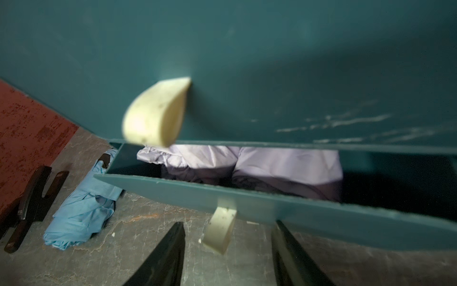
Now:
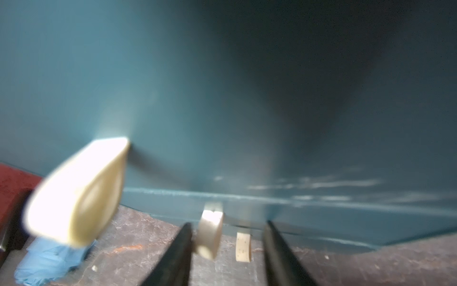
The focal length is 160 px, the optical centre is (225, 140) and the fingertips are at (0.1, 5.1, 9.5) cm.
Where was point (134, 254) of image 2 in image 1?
[151, 222]
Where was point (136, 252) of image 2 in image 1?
[152, 220]
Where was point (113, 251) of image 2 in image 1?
[131, 220]
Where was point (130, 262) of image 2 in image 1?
[147, 229]
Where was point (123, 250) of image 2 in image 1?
[140, 219]
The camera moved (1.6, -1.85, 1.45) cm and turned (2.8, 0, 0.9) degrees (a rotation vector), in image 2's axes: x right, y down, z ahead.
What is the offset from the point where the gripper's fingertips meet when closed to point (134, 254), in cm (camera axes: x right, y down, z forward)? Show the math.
Match in image 1: (151, 222)
Lens distortion: small, but non-square pixels can throw off triangulation
Depth ≈ 22.3 cm
Right of the camera ≈ -12.7 cm
Down from the camera ≈ 14.9 cm
From the fingertips = (right, down, depth) − fingertips = (-12.7, 14.9, 22.3) − (0.1, 5.1, 9.5) = (-12.8, 9.8, 12.8) cm
Between the fingers? no
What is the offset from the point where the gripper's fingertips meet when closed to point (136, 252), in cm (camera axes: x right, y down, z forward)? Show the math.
Match in image 1: (152, 220)
Lens distortion: small, but non-square pixels can throw off triangulation
Depth ≈ 22.4 cm
Right of the camera ≈ -12.6 cm
Down from the camera ≈ 14.7 cm
From the fingertips = (right, down, depth) − fingertips = (-12.6, 14.7, 22.4) − (0.1, 5.1, 9.5) = (-12.7, 9.6, 12.9) cm
Between the fingers? no
